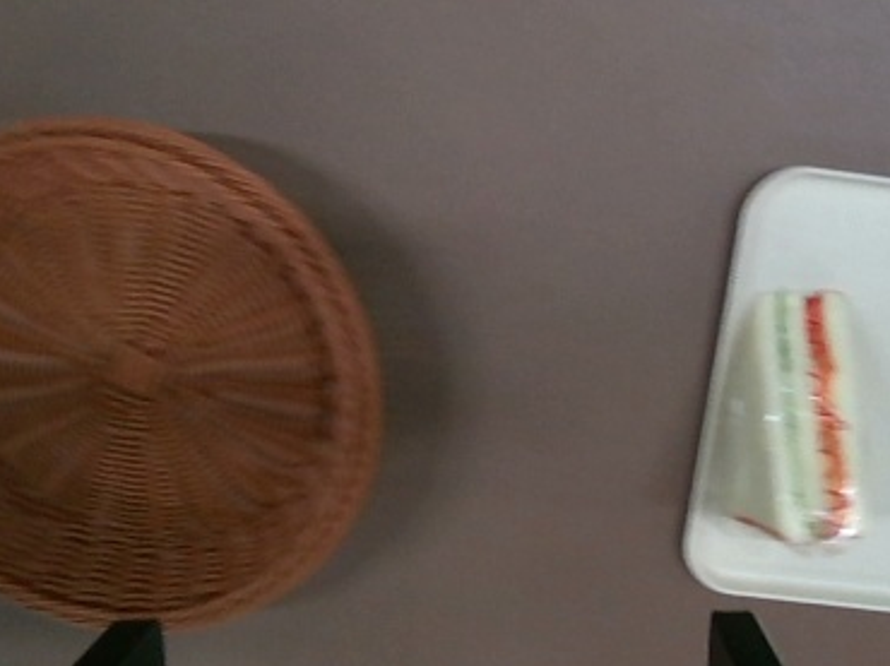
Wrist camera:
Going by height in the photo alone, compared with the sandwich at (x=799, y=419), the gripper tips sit lower.
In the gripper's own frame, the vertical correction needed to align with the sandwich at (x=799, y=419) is 73 millimetres down.
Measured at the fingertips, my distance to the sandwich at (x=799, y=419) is 423 millimetres.
